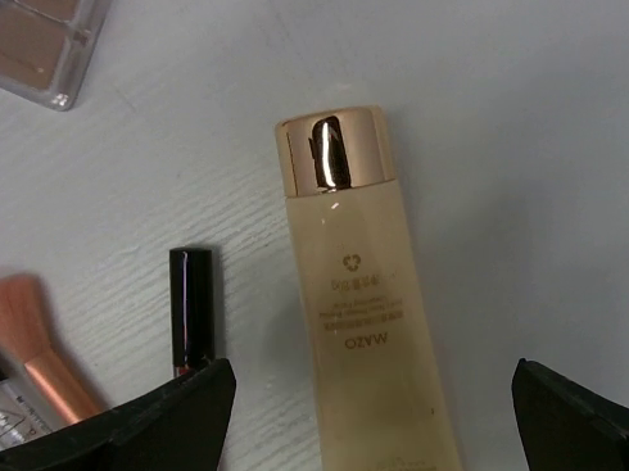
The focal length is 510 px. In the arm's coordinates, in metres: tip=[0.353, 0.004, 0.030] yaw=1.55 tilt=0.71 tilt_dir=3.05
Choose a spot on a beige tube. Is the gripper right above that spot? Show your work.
Beige tube: pixel (362, 354)
Going straight down, the gripper lands at: (370, 368)
Offset right in the picture: about -0.002 m
Offset up in the picture: about 0.004 m
Picture right, in the arm's axes = (cos(yaw), sin(yaw)) = (cos(1.55), sin(1.55)) = (0.021, 1.000)
Picture up, in the arm's axes = (-sin(yaw), cos(yaw)) = (-1.000, 0.021)
Move = offset right * picture right + offset up * picture up = -0.002 * (0.021, 1.000) + 0.004 * (-1.000, 0.021) = (-0.004, -0.002) m
New position = tip + move = (0.353, 0.004) + (-0.004, -0.002) = (0.349, 0.002) m
Length of the move = sqrt((-0.004)^2 + (-0.002)^2) = 0.004 m
Lined up (within 0.02 m)? 0.004 < 0.02, so yes
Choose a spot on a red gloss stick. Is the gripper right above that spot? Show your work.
Red gloss stick: pixel (193, 307)
Going straight down, the gripper lands at: (370, 368)
Offset right in the picture: about -0.056 m
Offset up in the picture: about 0.017 m
Picture right, in the arm's axes = (cos(yaw), sin(yaw)) = (cos(1.55), sin(1.55)) = (0.021, 1.000)
Picture up, in the arm's axes = (-sin(yaw), cos(yaw)) = (-1.000, 0.021)
Move = offset right * picture right + offset up * picture up = -0.056 * (0.021, 1.000) + 0.017 * (-1.000, 0.021) = (-0.018, -0.056) m
New position = tip + move = (0.353, 0.004) + (-0.018, -0.056) = (0.335, -0.052) m
Length of the move = sqrt((-0.018)^2 + (-0.056)^2) = 0.059 m
Lined up (within 0.02 m)? 0.059 >= 0.02, so no
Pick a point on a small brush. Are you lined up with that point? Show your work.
Small brush: pixel (28, 343)
Going straight down, the gripper lands at: (370, 368)
Offset right in the picture: about -0.111 m
Offset up in the picture: about 0.006 m
Picture right, in the arm's axes = (cos(yaw), sin(yaw)) = (cos(1.55), sin(1.55)) = (0.021, 1.000)
Picture up, in the arm's axes = (-sin(yaw), cos(yaw)) = (-1.000, 0.021)
Move = offset right * picture right + offset up * picture up = -0.111 * (0.021, 1.000) + 0.006 * (-1.000, 0.021) = (-0.008, -0.111) m
New position = tip + move = (0.353, 0.004) + (-0.008, -0.111) = (0.345, -0.107) m
Length of the move = sqrt((-0.008)^2 + (-0.111)^2) = 0.111 m
Lined up (within 0.02 m)? 0.111 >= 0.02, so no
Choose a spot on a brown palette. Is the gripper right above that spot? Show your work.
Brown palette: pixel (28, 40)
Going straight down, the gripper lands at: (370, 368)
Offset right in the picture: about -0.100 m
Offset up in the picture: about 0.099 m
Picture right, in the arm's axes = (cos(yaw), sin(yaw)) = (cos(1.55), sin(1.55)) = (0.021, 1.000)
Picture up, in the arm's axes = (-sin(yaw), cos(yaw)) = (-1.000, 0.021)
Move = offset right * picture right + offset up * picture up = -0.100 * (0.021, 1.000) + 0.099 * (-1.000, 0.021) = (-0.101, -0.098) m
New position = tip + move = (0.353, 0.004) + (-0.101, -0.098) = (0.252, -0.094) m
Length of the move = sqrt((-0.101)^2 + (-0.098)^2) = 0.141 m
Lined up (within 0.02 m)? 0.141 >= 0.02, so no
